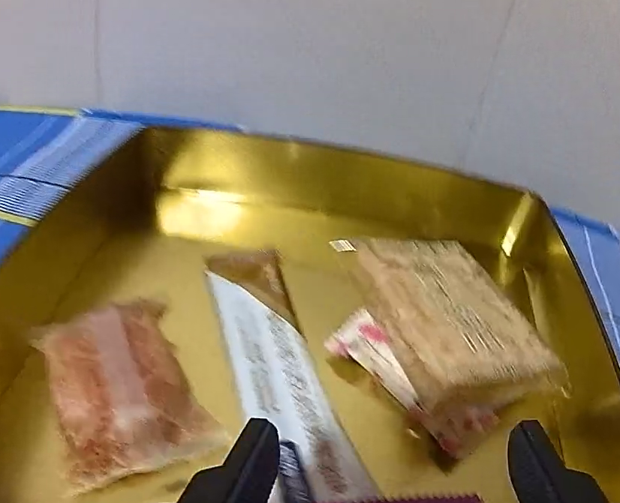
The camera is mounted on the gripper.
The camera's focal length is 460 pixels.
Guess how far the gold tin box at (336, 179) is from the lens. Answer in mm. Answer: About 307 millimetres
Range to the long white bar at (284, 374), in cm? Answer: About 20.0 centimetres
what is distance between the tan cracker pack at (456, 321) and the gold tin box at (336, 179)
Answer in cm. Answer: About 14.6 centimetres
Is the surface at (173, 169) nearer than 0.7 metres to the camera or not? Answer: Yes
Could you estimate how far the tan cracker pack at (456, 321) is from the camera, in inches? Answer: About 7.7 inches
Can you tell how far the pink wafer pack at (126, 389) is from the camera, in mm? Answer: About 175 millimetres
